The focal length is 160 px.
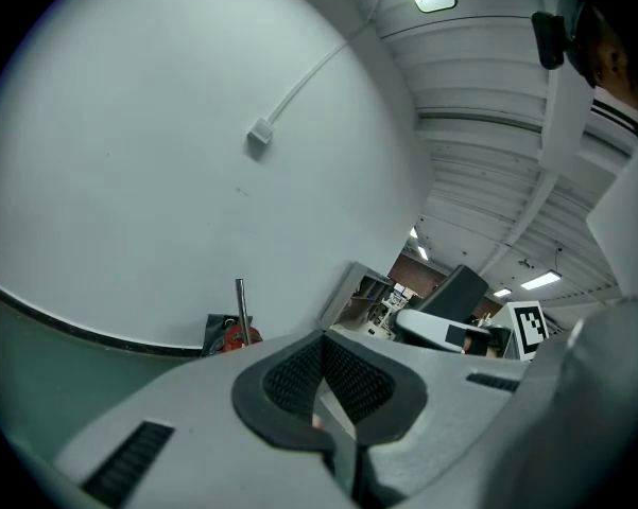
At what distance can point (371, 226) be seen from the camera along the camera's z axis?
53.55 inches

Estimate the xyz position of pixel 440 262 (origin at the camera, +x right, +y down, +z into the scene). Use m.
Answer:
(4.876, 0.316, 5.507)

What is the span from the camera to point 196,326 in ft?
2.423

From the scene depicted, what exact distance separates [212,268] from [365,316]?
174.6 cm

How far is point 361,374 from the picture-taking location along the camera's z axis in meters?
0.070

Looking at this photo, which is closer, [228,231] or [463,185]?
[228,231]

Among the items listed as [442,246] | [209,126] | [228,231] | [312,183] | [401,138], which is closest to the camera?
[209,126]

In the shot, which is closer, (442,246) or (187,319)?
(187,319)

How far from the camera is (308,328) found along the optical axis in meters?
1.413

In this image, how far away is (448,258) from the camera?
4.746 metres

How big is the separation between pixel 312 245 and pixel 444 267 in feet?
22.998

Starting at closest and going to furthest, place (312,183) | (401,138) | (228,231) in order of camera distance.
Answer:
(228,231), (312,183), (401,138)

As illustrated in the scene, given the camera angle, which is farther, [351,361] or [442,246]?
[442,246]

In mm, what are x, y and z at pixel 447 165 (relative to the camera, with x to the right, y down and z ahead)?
(1645, -1156, 1564)

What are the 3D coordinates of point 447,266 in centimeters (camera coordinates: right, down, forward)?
(522.7, 49.3, 543.6)

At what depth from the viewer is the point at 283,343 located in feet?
0.289

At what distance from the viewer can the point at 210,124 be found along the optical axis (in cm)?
45.1

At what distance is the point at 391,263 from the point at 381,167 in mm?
1291

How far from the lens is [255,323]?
3.291ft

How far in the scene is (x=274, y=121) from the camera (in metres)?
0.585

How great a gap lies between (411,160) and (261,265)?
1688mm

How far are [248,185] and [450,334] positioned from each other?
797mm

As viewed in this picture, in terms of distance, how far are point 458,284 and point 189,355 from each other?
1301 mm
